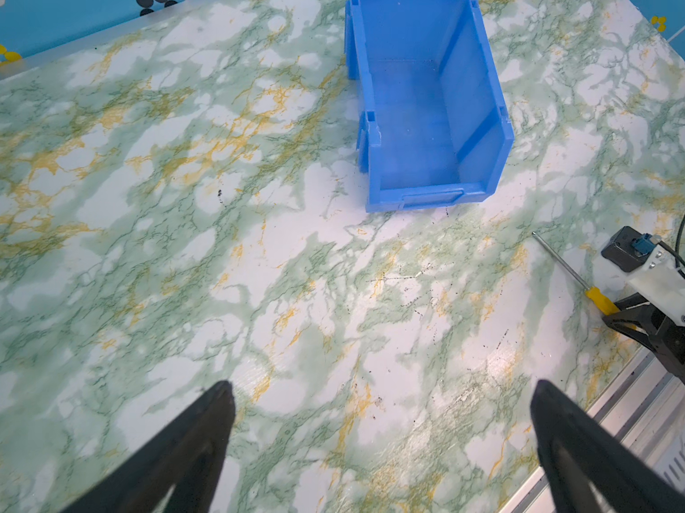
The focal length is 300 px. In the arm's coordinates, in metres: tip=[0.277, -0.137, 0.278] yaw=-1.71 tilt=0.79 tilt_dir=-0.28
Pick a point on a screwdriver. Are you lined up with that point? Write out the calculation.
Screwdriver: pixel (605, 305)
Spot straight below the gripper: (342, 348)
Gap right in the picture ~ 0.332 m
Gap up in the picture ~ 0.043 m
Picture right, in the arm's axes = (cos(yaw), sin(yaw)) = (cos(-1.71), sin(-1.71)) = (-0.139, -0.990)
Picture up, in the arm's axes = (-sin(yaw), cos(yaw)) = (0.990, -0.139)
Move = gap right * picture right + gap up * picture up = 0.332 * (-0.139, -0.990) + 0.043 * (0.990, -0.139) = (-0.004, -0.335) m
Target = tip + move = (0.277, -0.137) + (-0.004, -0.335) = (0.273, -0.472) m
Distance to move = sqrt((-0.004)**2 + (-0.335)**2) = 0.335 m
Lined up (within 0.02 m)? 0.335 >= 0.02, so no
